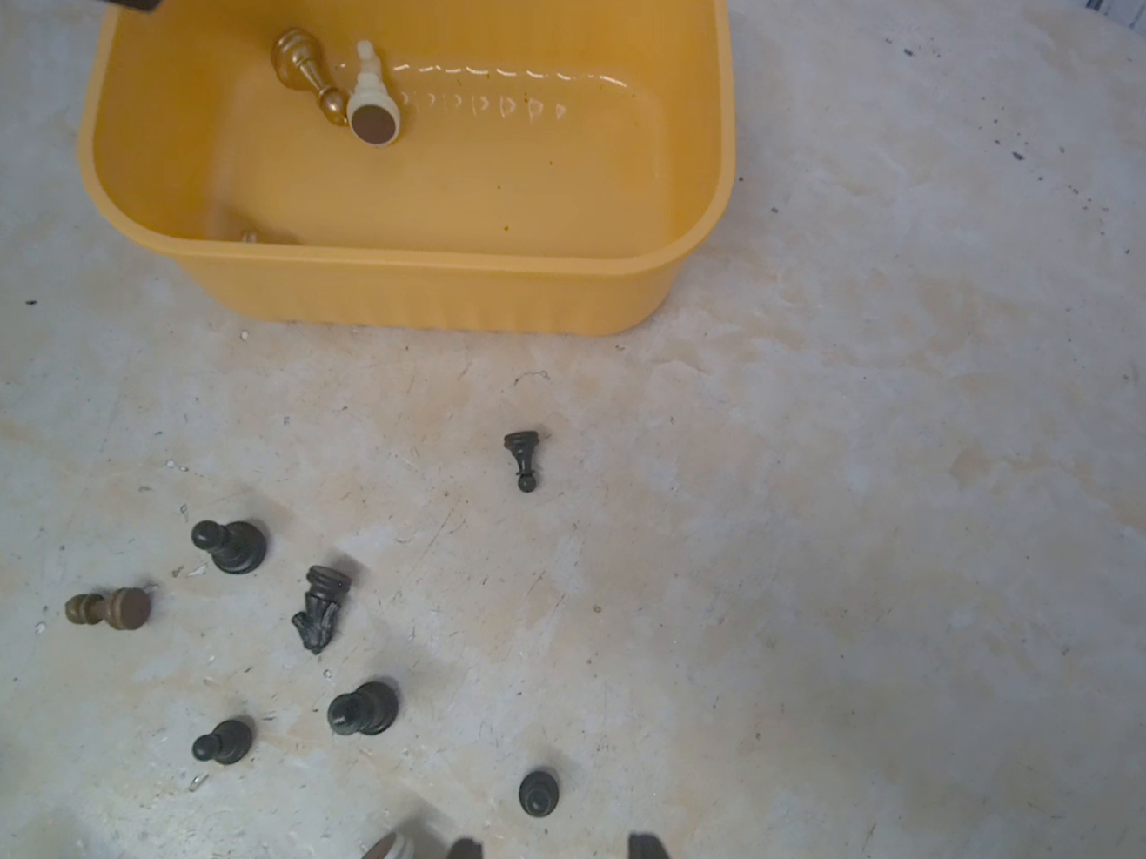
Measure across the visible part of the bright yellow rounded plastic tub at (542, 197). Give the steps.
True size ≈ 23.9 cm
Edge pixels: (79, 147), (733, 147)
Size in pixels = 733 - 79 = 654 px
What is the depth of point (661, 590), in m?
0.250
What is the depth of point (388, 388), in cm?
26.6
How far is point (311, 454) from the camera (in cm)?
25.8
